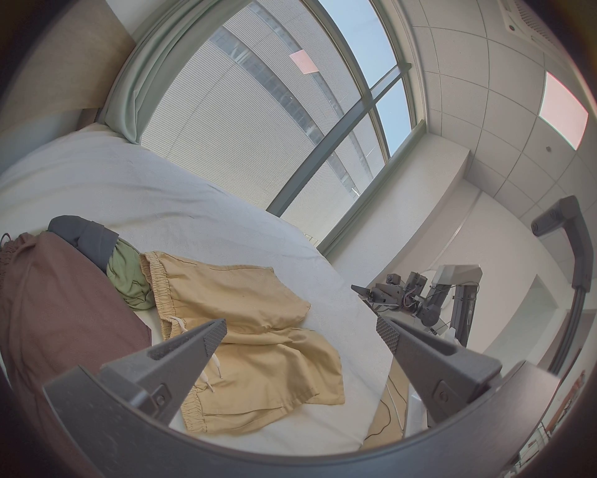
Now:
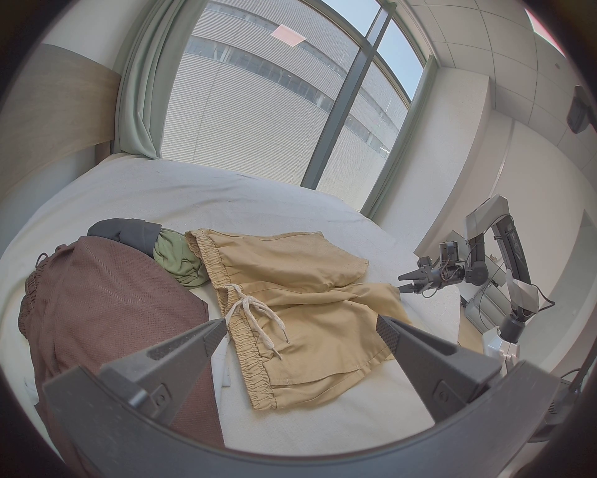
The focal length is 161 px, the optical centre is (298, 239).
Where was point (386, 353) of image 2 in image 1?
[307, 396]
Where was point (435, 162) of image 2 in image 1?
[396, 216]
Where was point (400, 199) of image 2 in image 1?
[357, 242]
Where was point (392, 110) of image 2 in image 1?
[372, 158]
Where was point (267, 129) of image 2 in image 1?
[251, 148]
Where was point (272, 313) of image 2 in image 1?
hidden
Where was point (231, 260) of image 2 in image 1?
[179, 294]
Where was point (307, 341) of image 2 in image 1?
[238, 378]
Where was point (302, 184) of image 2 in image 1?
[269, 208]
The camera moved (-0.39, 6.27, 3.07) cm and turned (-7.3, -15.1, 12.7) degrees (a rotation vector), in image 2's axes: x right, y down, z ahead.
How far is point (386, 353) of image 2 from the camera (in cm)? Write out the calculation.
Match in image 1: (307, 396)
Lens distortion: too large to triangulate
Depth ~ 25.6 cm
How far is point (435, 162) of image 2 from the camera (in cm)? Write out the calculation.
Match in image 1: (396, 216)
Lens distortion: too large to triangulate
Depth ~ 142.7 cm
